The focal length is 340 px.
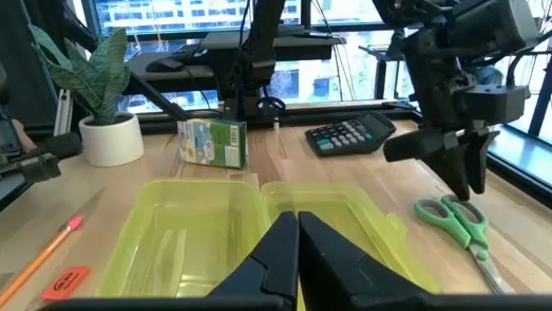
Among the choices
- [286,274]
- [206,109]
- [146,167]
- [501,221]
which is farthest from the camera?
[206,109]

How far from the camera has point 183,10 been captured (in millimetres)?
3235

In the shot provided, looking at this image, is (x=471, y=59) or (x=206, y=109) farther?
(x=206, y=109)

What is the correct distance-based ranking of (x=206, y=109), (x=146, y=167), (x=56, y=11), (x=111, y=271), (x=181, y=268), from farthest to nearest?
(x=206, y=109), (x=56, y=11), (x=146, y=167), (x=181, y=268), (x=111, y=271)

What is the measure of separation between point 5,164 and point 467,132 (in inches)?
19.02

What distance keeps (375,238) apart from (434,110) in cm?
16.2

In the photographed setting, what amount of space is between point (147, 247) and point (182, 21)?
10.806 feet

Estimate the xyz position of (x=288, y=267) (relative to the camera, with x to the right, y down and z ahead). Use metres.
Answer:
(0.003, 0.022, 0.068)

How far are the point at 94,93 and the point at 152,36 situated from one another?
3.034 m

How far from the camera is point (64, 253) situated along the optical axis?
37.1 cm

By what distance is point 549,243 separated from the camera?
0.375m

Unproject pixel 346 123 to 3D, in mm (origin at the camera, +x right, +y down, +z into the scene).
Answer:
(141, -64, 689)

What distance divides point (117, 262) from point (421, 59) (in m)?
0.386

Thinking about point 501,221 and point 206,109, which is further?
point 206,109

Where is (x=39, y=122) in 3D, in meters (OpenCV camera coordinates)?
(-0.514, -0.072, 0.729)

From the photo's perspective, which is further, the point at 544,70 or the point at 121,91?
the point at 544,70

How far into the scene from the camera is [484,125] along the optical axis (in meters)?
0.391

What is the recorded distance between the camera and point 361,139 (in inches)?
24.30

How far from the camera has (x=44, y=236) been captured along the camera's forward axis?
402 mm

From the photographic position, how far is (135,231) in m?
0.374

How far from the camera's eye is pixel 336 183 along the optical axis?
486mm

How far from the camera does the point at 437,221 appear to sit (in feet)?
1.340

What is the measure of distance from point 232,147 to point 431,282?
0.345 m
